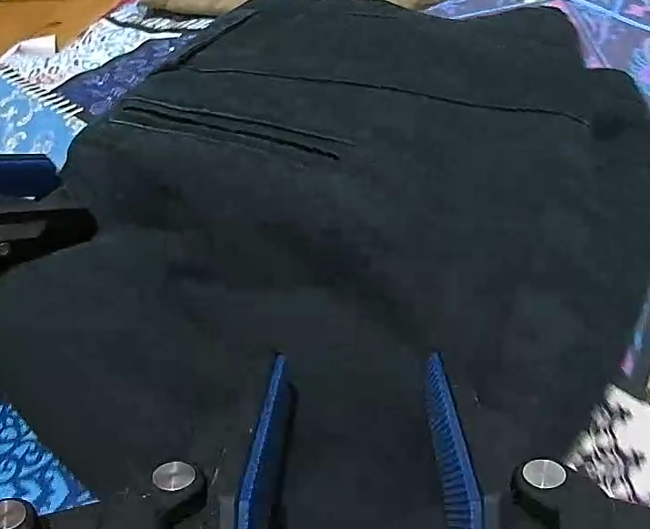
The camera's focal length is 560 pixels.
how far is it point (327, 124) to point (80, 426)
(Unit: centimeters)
That's roughly 11.1 centimeters.

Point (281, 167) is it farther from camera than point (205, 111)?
Nope.

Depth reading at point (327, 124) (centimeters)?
Somewhere near 16.4 centimeters.

